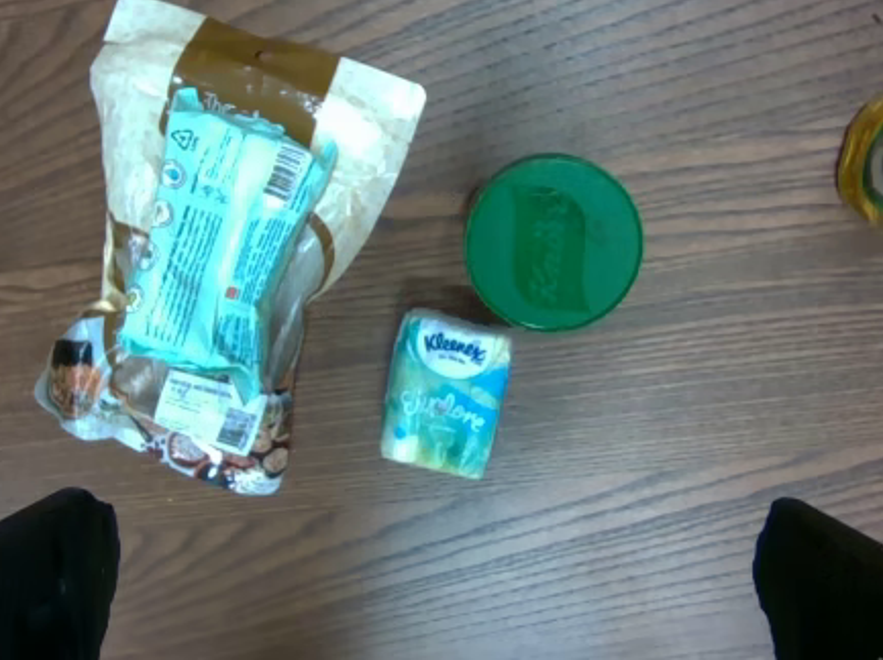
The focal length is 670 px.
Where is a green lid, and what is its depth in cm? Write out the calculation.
Pixel: (555, 231)
Endpoints: (465, 242), (643, 242)
Apparent size = 643 - 465 = 178 px
Physical size: about 6.4 cm
Depth = focal length * physical size / apparent size = 670 * 6.4 / 178 = 24.1 cm
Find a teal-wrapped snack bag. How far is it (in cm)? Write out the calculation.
Pixel: (451, 363)
Endpoints: (427, 466), (460, 321)
Apparent size = sqrt((460 - 427)^2 + (466 - 321)^2) = 149 px
Physical size: about 7.5 cm
Depth = focal length * physical size / apparent size = 670 * 7.5 / 149 = 33.7 cm
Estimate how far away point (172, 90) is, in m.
0.299
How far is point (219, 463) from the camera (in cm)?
33.9
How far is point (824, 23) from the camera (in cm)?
29.3
